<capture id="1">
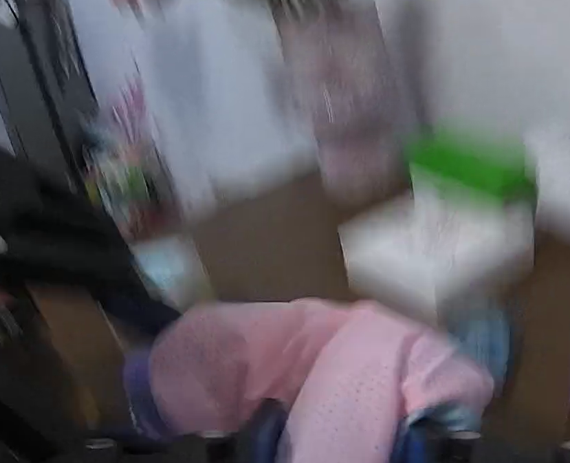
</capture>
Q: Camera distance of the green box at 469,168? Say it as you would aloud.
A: forty-five centimetres
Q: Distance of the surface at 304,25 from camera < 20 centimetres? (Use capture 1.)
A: no
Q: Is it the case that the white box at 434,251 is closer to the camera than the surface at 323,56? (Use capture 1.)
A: yes
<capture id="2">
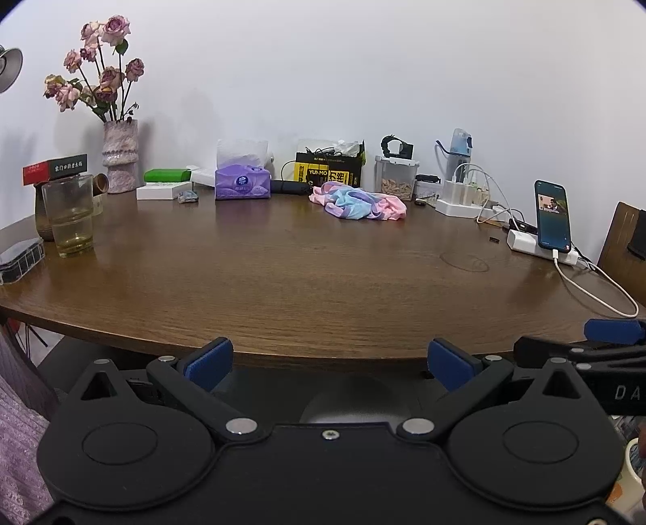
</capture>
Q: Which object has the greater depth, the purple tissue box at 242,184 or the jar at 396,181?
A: the jar
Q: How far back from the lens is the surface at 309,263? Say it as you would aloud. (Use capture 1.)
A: forty-nine centimetres
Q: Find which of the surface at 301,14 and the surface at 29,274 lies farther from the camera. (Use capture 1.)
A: the surface at 301,14
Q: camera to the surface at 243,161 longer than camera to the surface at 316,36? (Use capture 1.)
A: yes
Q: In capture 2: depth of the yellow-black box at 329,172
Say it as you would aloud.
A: seventy-nine centimetres
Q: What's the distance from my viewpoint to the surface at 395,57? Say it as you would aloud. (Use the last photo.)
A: seventy-four centimetres
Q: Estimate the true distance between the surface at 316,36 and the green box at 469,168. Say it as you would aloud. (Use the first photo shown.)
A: twenty-three centimetres
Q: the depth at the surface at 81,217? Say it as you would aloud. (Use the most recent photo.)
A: twenty-six centimetres
